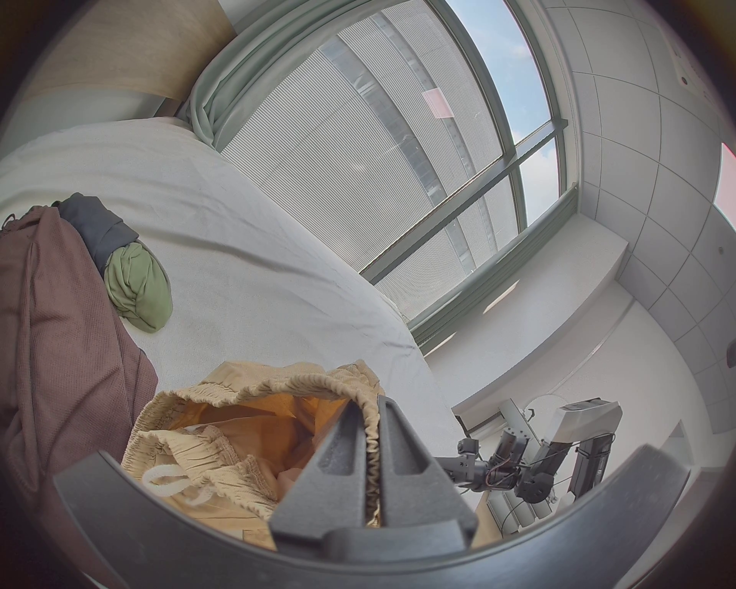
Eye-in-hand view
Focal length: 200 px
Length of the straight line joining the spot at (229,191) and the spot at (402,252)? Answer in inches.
roughly 46.2in
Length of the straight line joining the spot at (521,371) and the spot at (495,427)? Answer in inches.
roughly 29.5in
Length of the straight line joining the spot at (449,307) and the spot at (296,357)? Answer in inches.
roughly 70.2in
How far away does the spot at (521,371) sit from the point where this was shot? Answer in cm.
roughly 187.4cm
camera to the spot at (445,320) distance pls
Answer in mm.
roughly 2011mm
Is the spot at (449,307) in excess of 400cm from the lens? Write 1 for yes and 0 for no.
0
